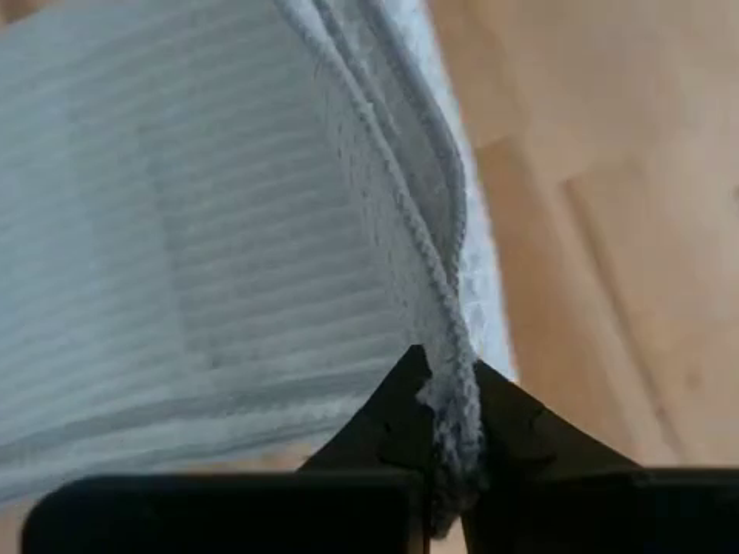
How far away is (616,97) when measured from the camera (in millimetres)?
153

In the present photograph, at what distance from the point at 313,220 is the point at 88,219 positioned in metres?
0.091

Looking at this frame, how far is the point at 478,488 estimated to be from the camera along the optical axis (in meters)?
0.072

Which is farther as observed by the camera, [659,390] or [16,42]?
[16,42]

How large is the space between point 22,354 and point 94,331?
0.109 ft

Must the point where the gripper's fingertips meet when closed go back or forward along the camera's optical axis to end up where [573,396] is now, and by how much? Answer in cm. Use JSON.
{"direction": "forward", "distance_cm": 4.6}

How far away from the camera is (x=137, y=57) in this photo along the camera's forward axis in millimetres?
192

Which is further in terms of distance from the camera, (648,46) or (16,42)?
(16,42)

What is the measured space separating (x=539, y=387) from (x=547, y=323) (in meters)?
0.020

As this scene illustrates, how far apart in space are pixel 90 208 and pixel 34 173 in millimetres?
30

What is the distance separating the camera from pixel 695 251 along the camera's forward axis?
0.484ft

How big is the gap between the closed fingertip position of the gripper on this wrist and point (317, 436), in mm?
76

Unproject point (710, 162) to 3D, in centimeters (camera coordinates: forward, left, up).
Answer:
(14.8, -10.4, 3.5)

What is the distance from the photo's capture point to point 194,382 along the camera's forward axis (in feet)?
0.590

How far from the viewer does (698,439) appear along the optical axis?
0.480 ft

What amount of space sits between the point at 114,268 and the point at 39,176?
51 millimetres

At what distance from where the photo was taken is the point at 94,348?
0.190 metres

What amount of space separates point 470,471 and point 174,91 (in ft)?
0.563

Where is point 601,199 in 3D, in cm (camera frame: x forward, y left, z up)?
(15.3, -7.2, 2.4)

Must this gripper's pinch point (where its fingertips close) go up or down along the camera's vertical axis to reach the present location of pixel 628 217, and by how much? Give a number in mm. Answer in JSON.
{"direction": "up", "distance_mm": 37}

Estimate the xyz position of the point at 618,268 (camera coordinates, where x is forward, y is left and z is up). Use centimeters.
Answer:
(15.2, -7.7, 0.3)

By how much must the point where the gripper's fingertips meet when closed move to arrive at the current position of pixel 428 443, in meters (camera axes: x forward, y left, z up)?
(-0.044, 0.007, -0.003)

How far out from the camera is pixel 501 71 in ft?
0.531

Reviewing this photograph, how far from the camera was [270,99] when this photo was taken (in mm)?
176
